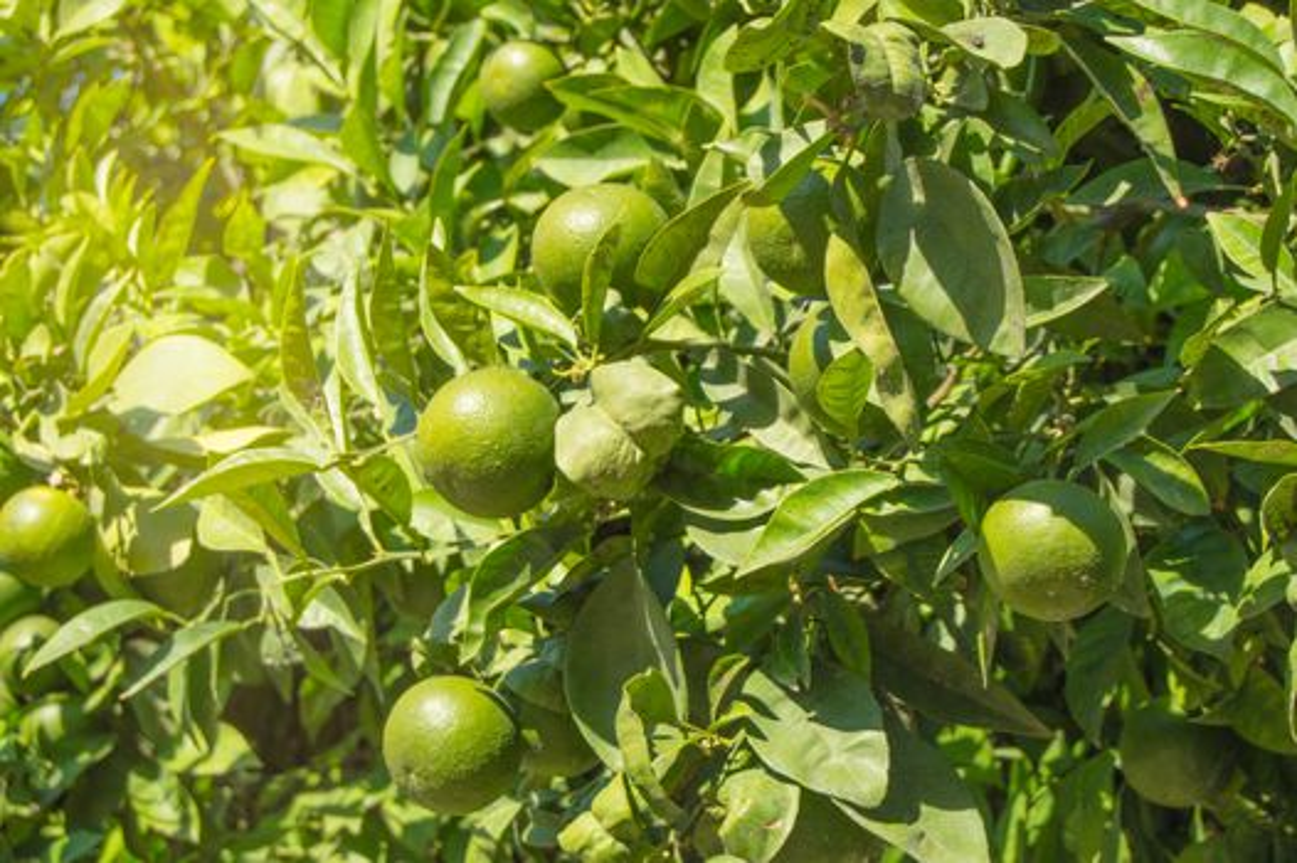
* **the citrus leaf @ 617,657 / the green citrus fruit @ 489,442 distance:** 122 mm
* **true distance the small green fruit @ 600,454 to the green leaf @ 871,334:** 123 mm
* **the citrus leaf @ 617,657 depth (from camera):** 1061 mm
